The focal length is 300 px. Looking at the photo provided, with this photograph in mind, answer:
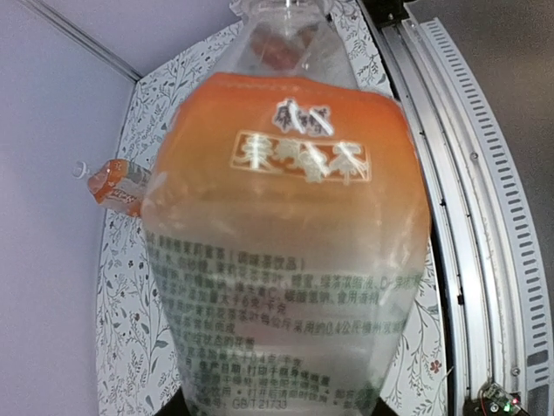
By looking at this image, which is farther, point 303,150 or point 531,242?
point 531,242

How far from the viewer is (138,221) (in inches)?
23.79

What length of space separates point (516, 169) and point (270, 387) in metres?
0.405

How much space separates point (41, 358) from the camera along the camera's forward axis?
17.66 inches

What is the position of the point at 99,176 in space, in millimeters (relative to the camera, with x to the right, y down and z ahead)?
(-317, -55, 467)

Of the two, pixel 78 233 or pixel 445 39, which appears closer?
pixel 445 39

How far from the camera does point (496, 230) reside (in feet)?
0.958

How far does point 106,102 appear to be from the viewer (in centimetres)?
77.1

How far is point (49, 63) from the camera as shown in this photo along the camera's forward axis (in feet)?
1.923

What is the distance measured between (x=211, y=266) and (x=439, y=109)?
0.430 m

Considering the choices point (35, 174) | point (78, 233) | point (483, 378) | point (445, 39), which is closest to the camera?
point (483, 378)

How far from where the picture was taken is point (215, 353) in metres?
0.049

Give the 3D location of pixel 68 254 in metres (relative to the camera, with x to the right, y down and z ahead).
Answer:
(-0.500, 0.113, 0.588)

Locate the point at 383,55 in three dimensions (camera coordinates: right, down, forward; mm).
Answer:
(183, -260, 441)

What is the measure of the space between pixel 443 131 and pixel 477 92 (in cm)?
9.2

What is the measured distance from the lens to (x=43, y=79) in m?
0.569

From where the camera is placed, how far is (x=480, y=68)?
35.1cm

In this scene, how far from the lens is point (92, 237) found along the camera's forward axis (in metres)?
0.659

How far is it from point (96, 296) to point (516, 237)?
2.695 feet

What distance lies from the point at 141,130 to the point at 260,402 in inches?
31.39

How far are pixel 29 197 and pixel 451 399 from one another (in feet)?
2.786

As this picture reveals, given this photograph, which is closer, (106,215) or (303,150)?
(303,150)

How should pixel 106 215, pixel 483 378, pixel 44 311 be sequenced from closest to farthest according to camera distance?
pixel 483 378 < pixel 44 311 < pixel 106 215
